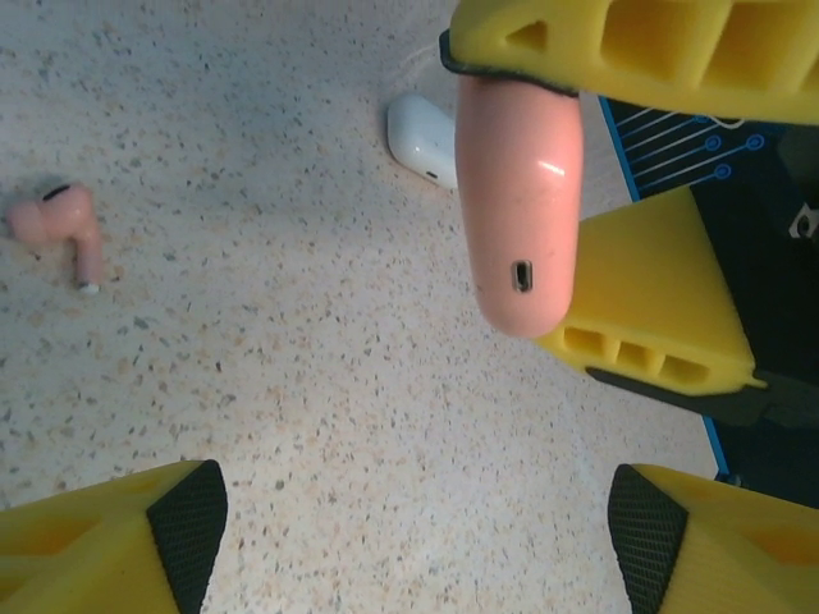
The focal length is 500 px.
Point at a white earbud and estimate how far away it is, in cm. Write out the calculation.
Position in the image: (420, 134)
Opposite edges: (419, 94), (421, 175)
Span in the image = √((421 - 419)² + (175 - 94)²) = 81 px
True span ≈ 4.5 cm
Distance from the camera = focal length · true span / span in the image = 500 · 4.5 / 81 = 27.8 cm
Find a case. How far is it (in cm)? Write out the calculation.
Position in the image: (518, 192)
Opposite edges: (462, 207), (580, 207)
Span in the image = 580 - 462 = 118 px
True span ≈ 2.0 cm
Distance from the camera = focal length · true span / span in the image = 500 · 2.0 / 118 = 8.5 cm
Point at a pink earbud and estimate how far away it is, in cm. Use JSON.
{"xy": [58, 224], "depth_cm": 14.1}
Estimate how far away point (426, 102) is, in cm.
28.4
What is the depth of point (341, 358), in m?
0.216
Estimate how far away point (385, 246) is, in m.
0.257
